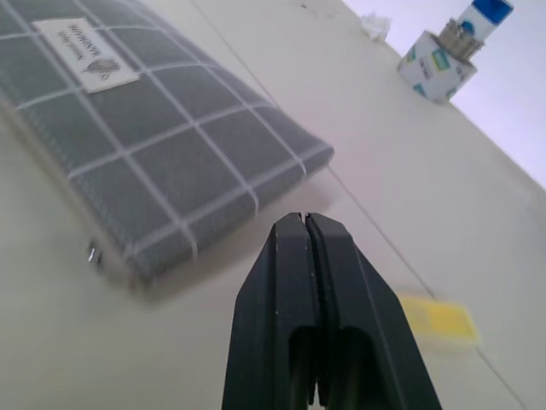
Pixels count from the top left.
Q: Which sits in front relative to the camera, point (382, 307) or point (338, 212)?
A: point (382, 307)
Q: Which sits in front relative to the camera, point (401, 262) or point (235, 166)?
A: point (235, 166)
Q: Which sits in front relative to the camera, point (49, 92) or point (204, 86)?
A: point (49, 92)
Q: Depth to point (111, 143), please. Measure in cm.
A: 14.5 cm
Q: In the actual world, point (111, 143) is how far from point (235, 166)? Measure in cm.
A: 5.6 cm
